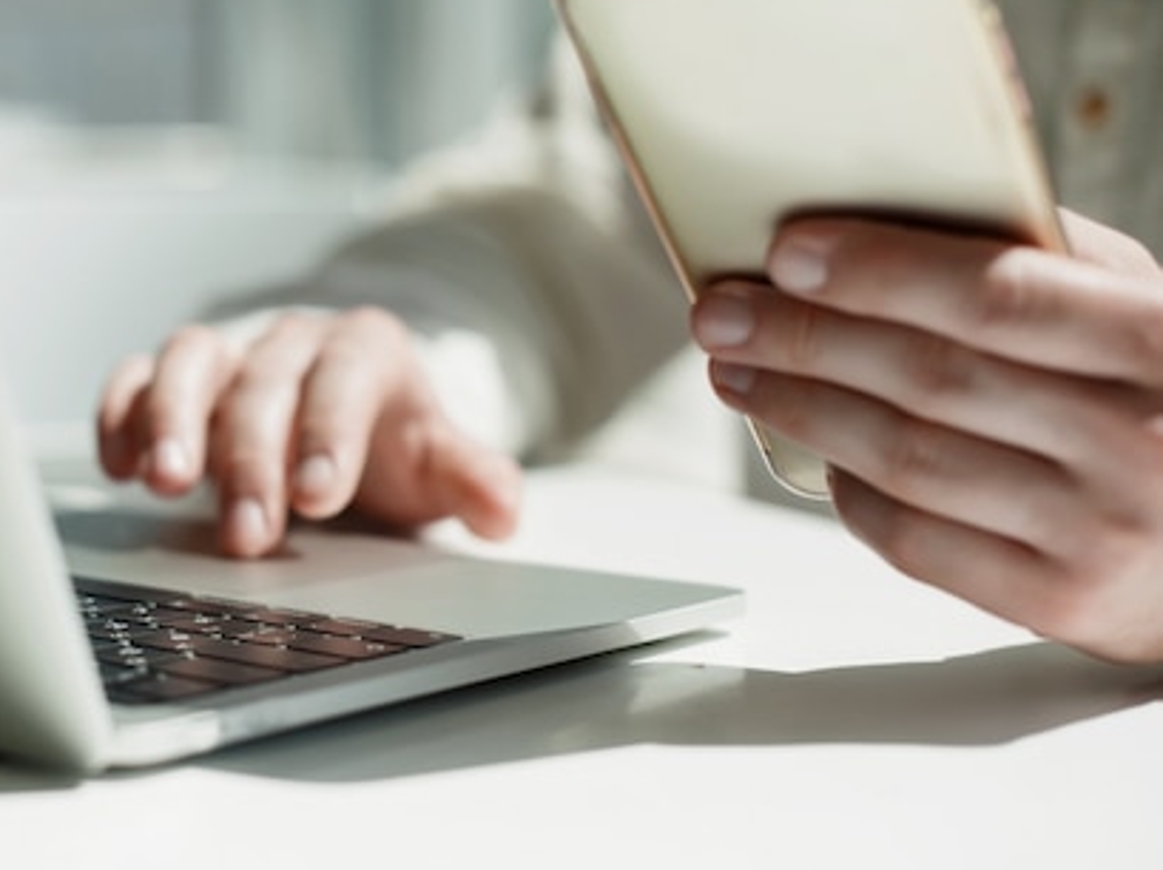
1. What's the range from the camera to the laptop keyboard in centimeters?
It's 65.2 centimetres away.
